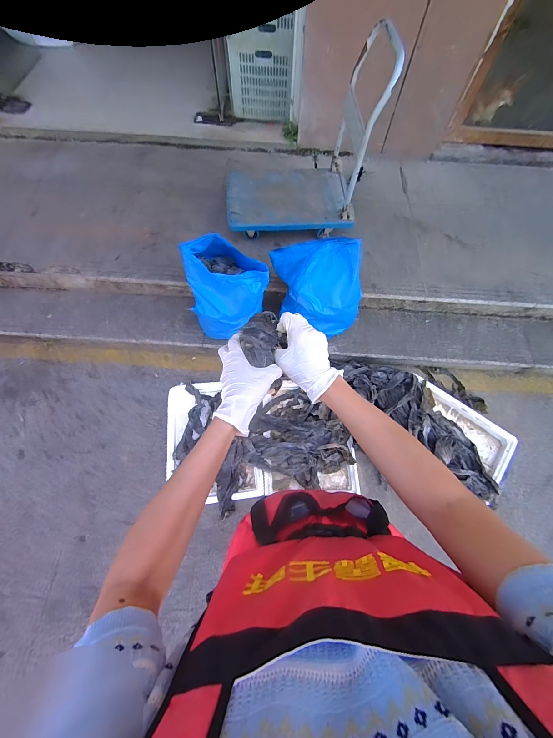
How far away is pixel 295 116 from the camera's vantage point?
6.315 feet

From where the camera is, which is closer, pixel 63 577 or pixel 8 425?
pixel 63 577

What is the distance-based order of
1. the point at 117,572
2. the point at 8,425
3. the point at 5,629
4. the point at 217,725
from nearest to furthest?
the point at 217,725 < the point at 117,572 < the point at 5,629 < the point at 8,425

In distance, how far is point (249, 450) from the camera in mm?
1445

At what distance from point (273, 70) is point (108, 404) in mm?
2287

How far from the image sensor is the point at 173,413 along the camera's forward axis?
1.522 meters

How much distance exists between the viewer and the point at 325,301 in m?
1.327

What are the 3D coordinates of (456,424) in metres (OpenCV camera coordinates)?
(0.944, 0.290, 1.554)

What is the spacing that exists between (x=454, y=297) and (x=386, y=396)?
0.692m

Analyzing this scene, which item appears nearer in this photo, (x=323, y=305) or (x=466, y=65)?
(x=323, y=305)

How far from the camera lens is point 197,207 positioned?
184.1 cm

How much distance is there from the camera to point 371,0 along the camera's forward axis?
4.777ft

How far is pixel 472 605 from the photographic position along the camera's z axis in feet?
0.728

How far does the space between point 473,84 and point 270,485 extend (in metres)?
2.649

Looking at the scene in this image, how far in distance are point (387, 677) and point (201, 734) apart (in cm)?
11.1

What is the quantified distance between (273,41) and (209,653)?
2.644 m

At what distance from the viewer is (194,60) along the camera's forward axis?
203.5 centimetres

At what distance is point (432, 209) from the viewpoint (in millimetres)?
1844

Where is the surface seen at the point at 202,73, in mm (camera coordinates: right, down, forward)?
(-516, -2061, 2067)

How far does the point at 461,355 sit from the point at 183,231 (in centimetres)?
174.3

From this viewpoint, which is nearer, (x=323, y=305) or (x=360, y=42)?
(x=323, y=305)

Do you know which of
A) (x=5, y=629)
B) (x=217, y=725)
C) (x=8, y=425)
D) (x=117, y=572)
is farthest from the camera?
(x=8, y=425)

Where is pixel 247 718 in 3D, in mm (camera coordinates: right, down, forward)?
(-17, 200, 170)
